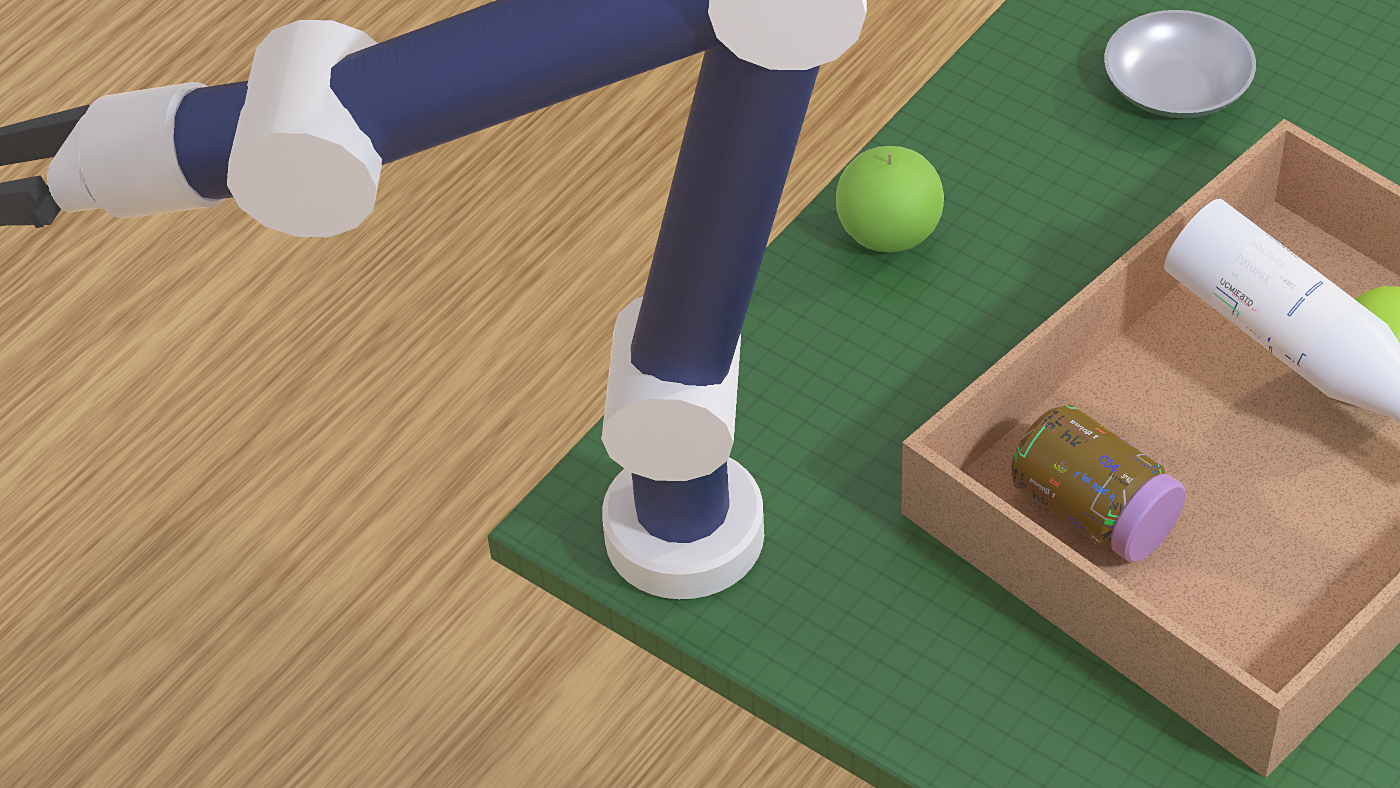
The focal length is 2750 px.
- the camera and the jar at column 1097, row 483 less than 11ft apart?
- yes
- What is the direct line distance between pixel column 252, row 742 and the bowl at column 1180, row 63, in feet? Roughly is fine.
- About 4ft apart.
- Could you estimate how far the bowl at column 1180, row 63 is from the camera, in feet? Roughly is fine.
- The camera is 7ft from the bowl at column 1180, row 63.
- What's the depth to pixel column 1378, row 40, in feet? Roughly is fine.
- 7ft.
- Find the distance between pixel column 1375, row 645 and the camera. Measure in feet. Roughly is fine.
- It's roughly 6ft from the lens.
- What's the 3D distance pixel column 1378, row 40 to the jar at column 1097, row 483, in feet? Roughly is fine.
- Roughly 2ft in a straight line.
